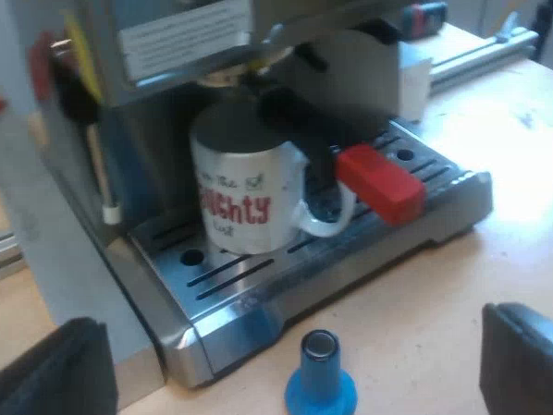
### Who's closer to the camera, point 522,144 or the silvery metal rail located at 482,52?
Point 522,144.

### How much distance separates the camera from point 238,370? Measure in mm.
Looks like 411 mm.

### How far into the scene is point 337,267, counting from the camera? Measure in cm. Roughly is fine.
I'd say 43 cm.

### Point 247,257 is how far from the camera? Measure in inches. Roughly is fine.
The camera is 17 in from point 247,257.

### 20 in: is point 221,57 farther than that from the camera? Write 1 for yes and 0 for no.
0

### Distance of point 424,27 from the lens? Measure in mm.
Roughly 806 mm.

